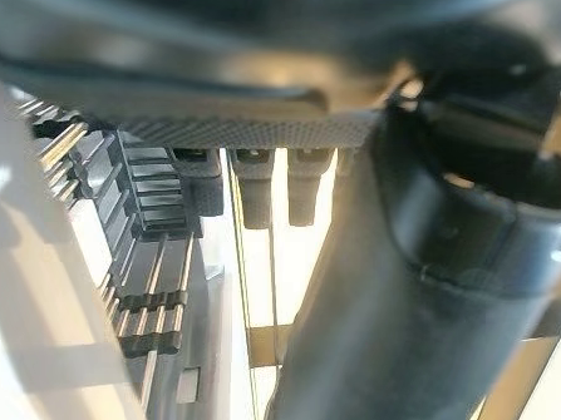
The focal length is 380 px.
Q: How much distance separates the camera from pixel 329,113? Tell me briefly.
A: Along the camera's viewing axis, pixel 329,113 is 6.2 cm out.
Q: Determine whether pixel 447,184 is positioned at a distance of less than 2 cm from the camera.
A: No.
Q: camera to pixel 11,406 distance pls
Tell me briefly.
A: The estimated depth of pixel 11,406 from the camera is 6.5 cm.
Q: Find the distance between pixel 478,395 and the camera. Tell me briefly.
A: From where the picture was taken, pixel 478,395 is about 5.9 cm away.
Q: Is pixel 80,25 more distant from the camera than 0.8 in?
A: Yes.
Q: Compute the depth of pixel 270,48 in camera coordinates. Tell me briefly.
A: Pixel 270,48 appears at a camera distance of 5.1 cm.
